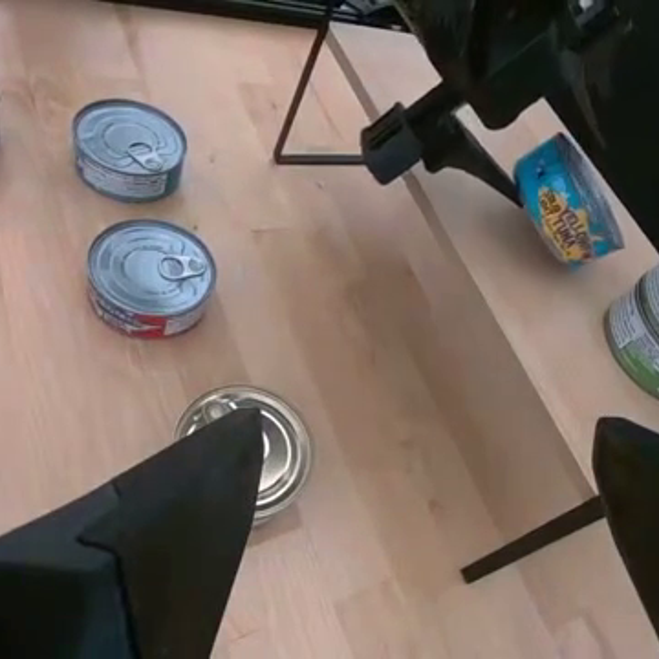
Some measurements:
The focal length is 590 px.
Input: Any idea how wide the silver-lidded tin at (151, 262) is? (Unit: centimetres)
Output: 8.2
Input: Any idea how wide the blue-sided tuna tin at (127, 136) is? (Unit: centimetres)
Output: 8.2
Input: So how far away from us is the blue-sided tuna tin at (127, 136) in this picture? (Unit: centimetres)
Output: 47.1
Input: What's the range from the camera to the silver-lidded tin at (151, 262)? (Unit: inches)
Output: 16.5
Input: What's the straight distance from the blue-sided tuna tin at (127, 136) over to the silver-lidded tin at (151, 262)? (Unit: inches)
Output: 5.0
